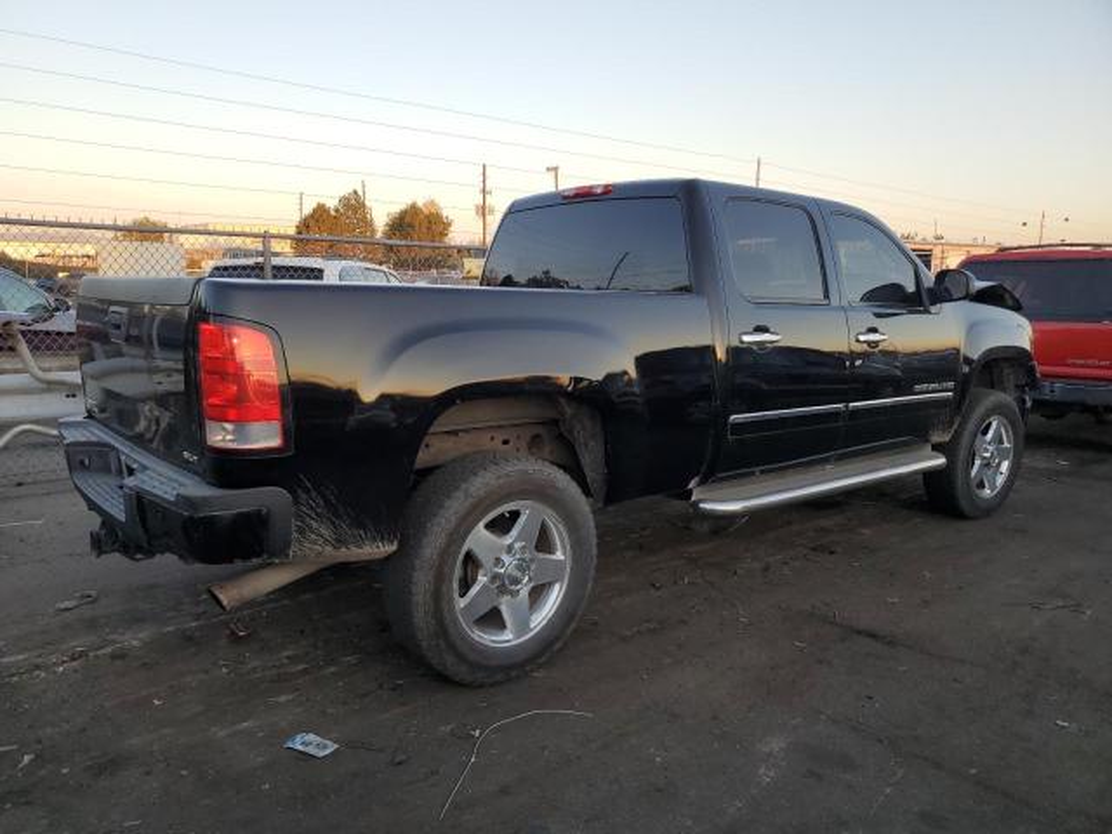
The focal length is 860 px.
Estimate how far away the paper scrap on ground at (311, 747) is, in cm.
283.8
